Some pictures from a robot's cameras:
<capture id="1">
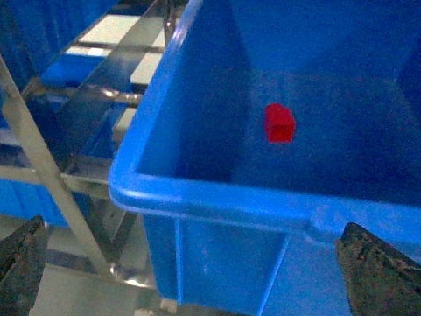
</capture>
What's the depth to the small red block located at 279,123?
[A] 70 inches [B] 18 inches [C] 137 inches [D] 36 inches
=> [B]
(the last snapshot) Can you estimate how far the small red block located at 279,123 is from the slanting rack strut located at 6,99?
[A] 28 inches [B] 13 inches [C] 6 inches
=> [B]
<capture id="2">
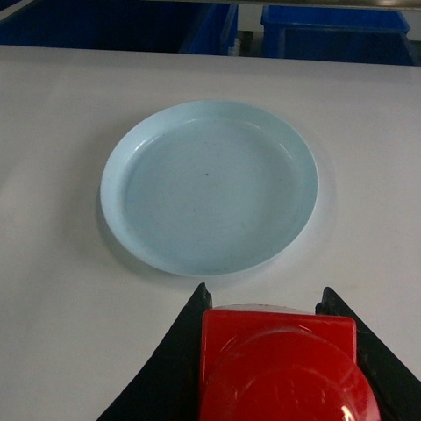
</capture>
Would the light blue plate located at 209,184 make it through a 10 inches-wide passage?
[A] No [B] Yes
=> [B]
